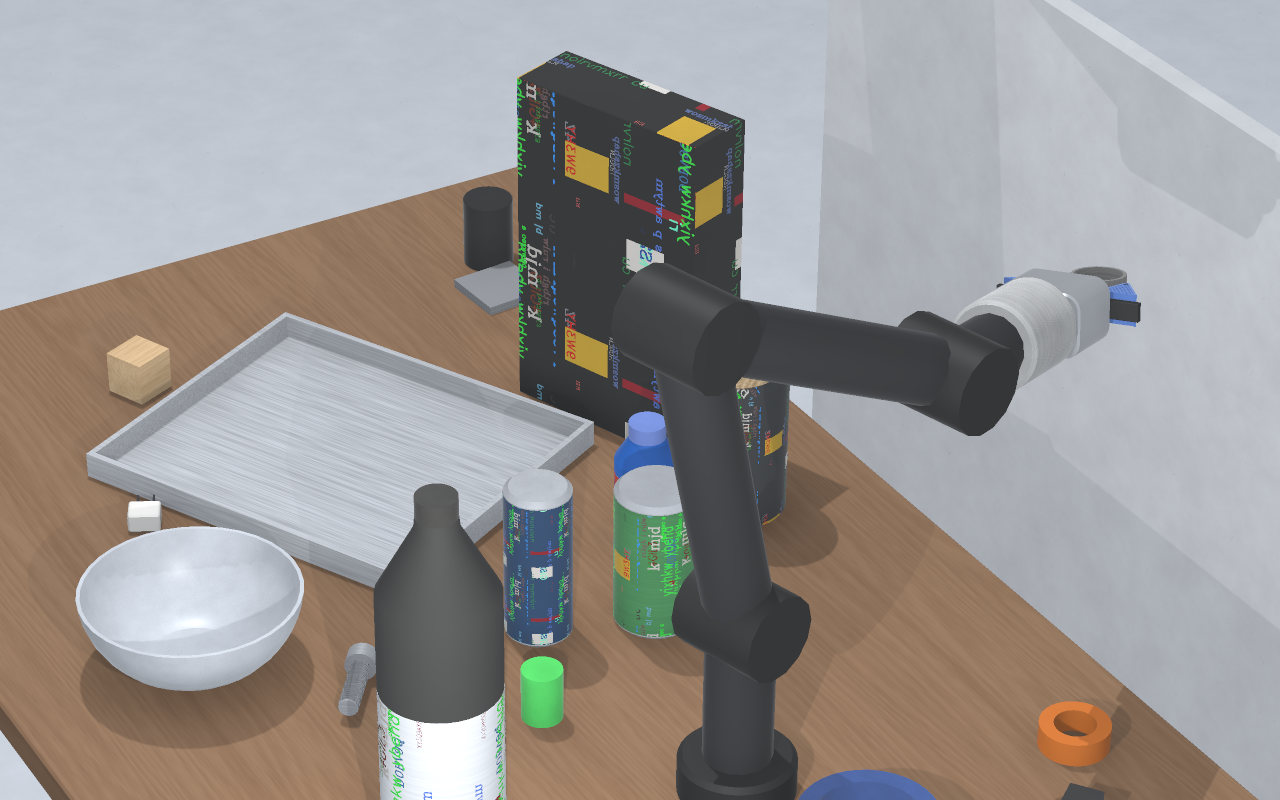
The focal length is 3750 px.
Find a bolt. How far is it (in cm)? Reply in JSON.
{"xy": [356, 676], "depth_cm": 280.5}
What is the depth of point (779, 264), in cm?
474.4
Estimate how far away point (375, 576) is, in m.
2.93
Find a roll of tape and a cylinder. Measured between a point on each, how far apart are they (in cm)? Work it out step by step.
Roll of tape: pixel (1073, 745), depth ≈ 274.2 cm
Cylinder: pixel (542, 692), depth ≈ 276.7 cm
Offset across the image ≈ 39.1 cm
Depth offset = 276.7 − 274.2 = 2.5 cm
Distance = √(offset across the image² + depth offset²) = √(39.1² + 2.5²) = 39.2 cm
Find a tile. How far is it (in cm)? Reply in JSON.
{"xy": [492, 287], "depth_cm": 330.9}
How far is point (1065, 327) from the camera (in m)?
2.71
